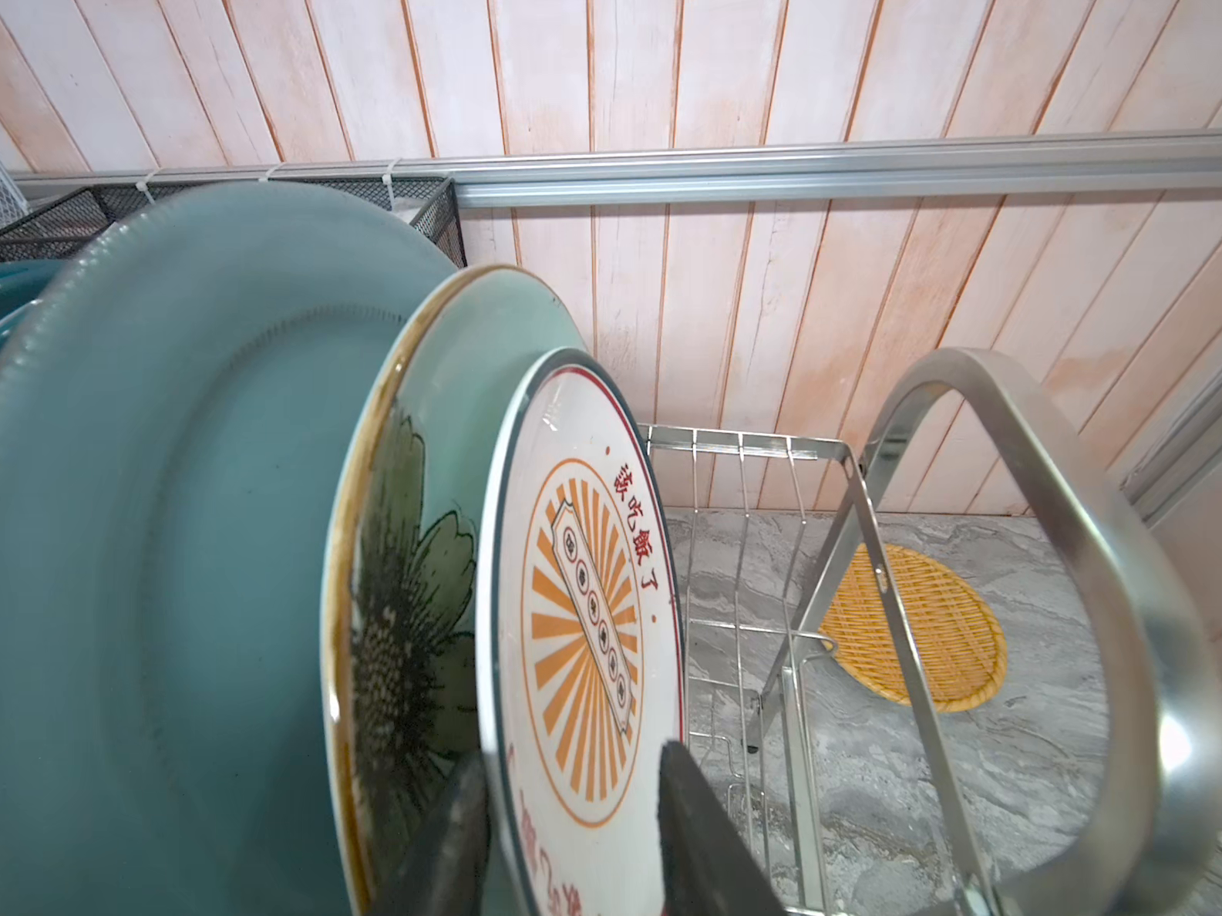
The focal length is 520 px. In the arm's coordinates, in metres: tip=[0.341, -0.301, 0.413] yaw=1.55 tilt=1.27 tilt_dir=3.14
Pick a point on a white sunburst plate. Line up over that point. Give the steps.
White sunburst plate: at (590, 610)
Where the gripper would land: (576, 852)
Gap right in the picture ≈ 0.006 m
Gap up in the picture ≈ 0.061 m
Picture right, in the arm's axes = (cos(yaw), sin(yaw)) = (cos(1.55), sin(1.55)) = (0.021, 1.000)
Picture up, in the arm's axes = (-sin(yaw), cos(yaw)) = (-1.000, 0.021)
Move = gap right × picture right + gap up × picture up = 0.006 × (0.021, 1.000) + 0.061 × (-1.000, 0.021) = (-0.061, 0.007) m
Target = tip + move = (0.341, -0.301) + (-0.061, 0.007) = (0.280, -0.294) m
Length of the move = √((-0.061)² + 0.007²) = 0.061 m
Already lined up (within 0.02 m)? 0.061 ≥ 0.02, so no
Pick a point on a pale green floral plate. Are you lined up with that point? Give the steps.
Pale green floral plate: at (407, 561)
Where the gripper would land: (576, 852)
Gap right in the picture ≈ -0.032 m
Gap up in the picture ≈ 0.032 m
Picture right, in the arm's axes = (cos(yaw), sin(yaw)) = (cos(1.55), sin(1.55)) = (0.021, 1.000)
Picture up, in the arm's axes = (-sin(yaw), cos(yaw)) = (-1.000, 0.021)
Move = gap right × picture right + gap up × picture up = -0.032 × (0.021, 1.000) + 0.032 × (-1.000, 0.021) = (-0.033, -0.031) m
Target = tip + move = (0.341, -0.301) + (-0.033, -0.031) = (0.308, -0.332) m
Length of the move = √((-0.033)² + (-0.031)²) = 0.045 m
Lined up (within 0.02 m)? 0.045 ≥ 0.02, so no
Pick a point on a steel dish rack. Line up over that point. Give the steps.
Steel dish rack: at (1047, 448)
Where the gripper would land: (576, 852)
Gap right in the picture ≈ 0.122 m
Gap up in the picture ≈ 0.066 m
Picture right, in the arm's axes = (cos(yaw), sin(yaw)) = (cos(1.55), sin(1.55)) = (0.021, 1.000)
Picture up, in the arm's axes = (-sin(yaw), cos(yaw)) = (-1.000, 0.021)
Move = gap right × picture right + gap up × picture up = 0.122 × (0.021, 1.000) + 0.066 × (-1.000, 0.021) = (-0.063, 0.123) m
Target = tip + move = (0.341, -0.301) + (-0.063, 0.123) = (0.278, -0.178) m
Length of the move = √((-0.063)² + 0.123²) = 0.138 m
Already lined up (within 0.02 m)? 0.138 ≥ 0.02, so no
